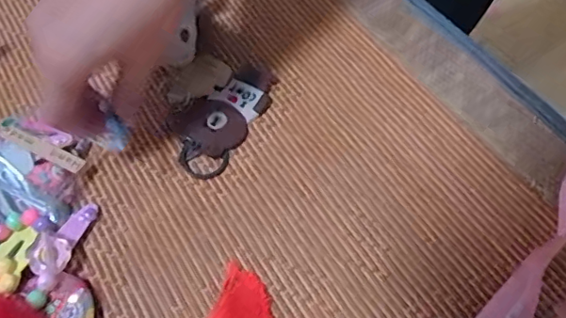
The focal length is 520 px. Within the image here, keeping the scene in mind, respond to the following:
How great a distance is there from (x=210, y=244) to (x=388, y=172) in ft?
0.381

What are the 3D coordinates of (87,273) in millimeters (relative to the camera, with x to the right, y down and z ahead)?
(-111, 64, 313)

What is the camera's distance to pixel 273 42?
15.06 inches

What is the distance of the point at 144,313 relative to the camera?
29.9 centimetres

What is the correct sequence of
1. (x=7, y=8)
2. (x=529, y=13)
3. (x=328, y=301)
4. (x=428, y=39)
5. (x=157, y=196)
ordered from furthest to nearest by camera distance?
1. (x=529, y=13)
2. (x=7, y=8)
3. (x=428, y=39)
4. (x=157, y=196)
5. (x=328, y=301)

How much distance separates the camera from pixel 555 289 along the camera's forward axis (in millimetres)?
284

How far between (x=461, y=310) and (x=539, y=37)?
88.3cm

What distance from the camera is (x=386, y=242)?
306mm

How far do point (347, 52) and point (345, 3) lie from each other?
49 mm

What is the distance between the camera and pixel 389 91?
1.164 ft

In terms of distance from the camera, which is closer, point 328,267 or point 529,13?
point 328,267

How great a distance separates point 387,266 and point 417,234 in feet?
0.087

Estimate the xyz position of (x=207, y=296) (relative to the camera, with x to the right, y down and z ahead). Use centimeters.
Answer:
(-4.1, 7.5, 30.0)

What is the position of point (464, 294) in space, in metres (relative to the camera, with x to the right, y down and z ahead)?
(0.100, 0.073, 0.288)

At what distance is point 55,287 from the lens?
297 mm

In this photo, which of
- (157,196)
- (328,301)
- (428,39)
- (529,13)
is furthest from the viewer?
(529,13)

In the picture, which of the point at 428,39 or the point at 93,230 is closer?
the point at 93,230

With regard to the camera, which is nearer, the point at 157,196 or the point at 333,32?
the point at 157,196

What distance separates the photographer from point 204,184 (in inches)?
13.11

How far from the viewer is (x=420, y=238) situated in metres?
0.306

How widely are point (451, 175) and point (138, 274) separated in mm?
195

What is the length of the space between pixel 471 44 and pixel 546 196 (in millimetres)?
122

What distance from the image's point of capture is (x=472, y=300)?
0.936 ft
